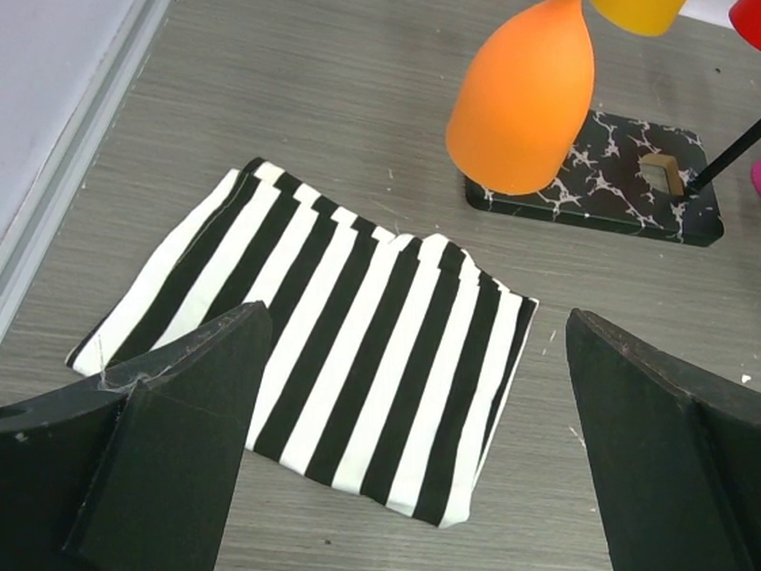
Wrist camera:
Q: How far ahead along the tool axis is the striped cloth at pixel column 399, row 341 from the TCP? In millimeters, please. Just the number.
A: 128
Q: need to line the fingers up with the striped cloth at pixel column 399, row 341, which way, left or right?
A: left
